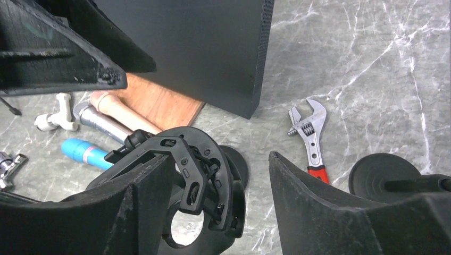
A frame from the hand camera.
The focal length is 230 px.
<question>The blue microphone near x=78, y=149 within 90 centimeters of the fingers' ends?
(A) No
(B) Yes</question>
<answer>(B)</answer>
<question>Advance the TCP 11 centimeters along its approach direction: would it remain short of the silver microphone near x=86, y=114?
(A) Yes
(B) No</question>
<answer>(A)</answer>
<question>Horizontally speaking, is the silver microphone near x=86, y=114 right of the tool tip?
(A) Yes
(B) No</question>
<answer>(B)</answer>
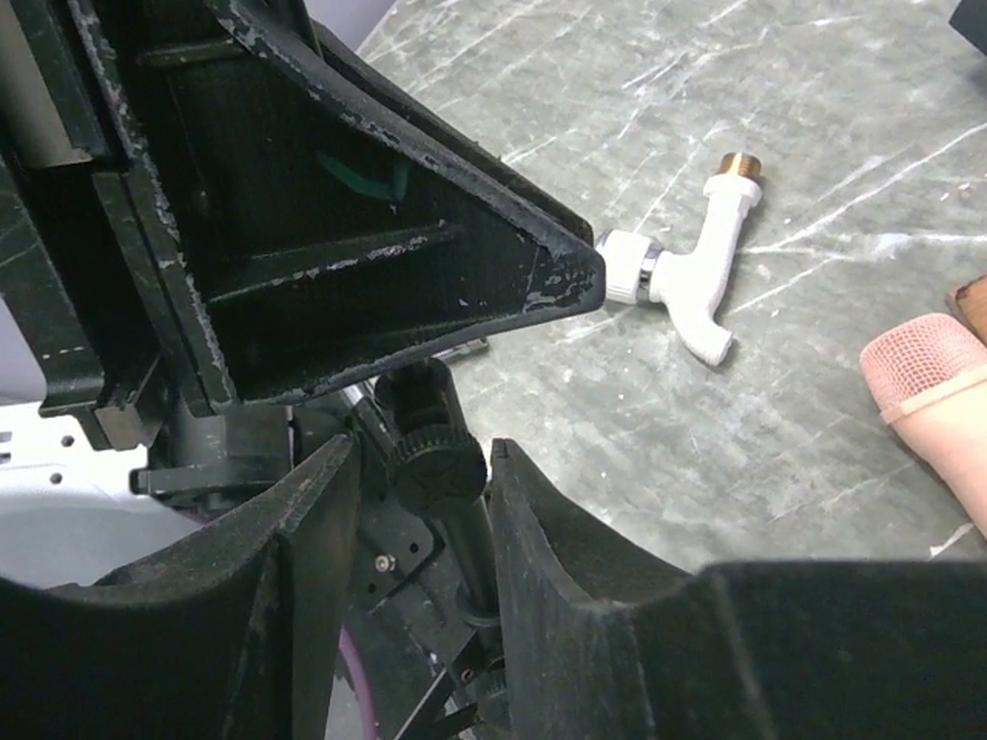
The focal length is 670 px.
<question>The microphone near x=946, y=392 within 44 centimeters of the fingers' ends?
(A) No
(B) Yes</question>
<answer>(B)</answer>
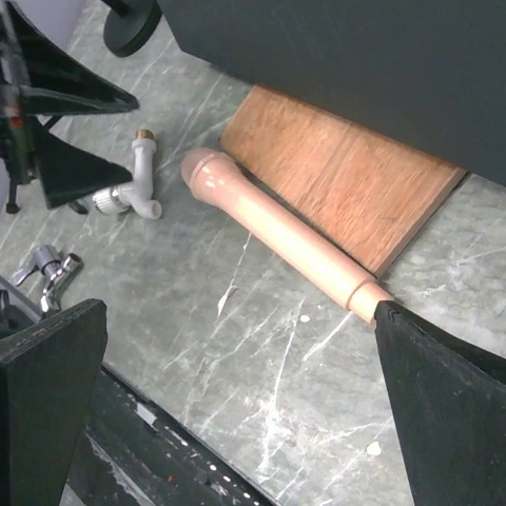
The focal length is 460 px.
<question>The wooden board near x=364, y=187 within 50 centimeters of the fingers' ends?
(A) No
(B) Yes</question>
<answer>(B)</answer>
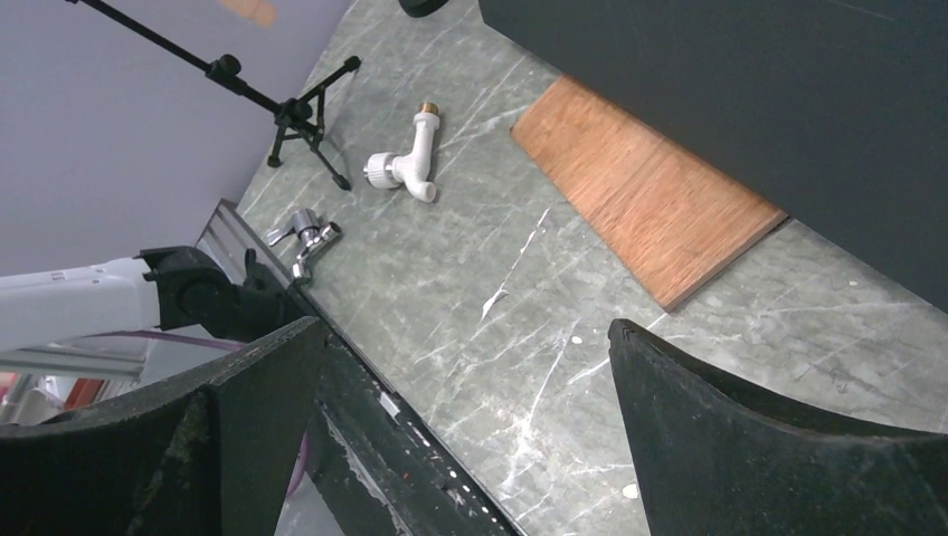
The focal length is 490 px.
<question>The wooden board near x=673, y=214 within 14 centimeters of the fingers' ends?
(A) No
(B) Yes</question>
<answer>(A)</answer>
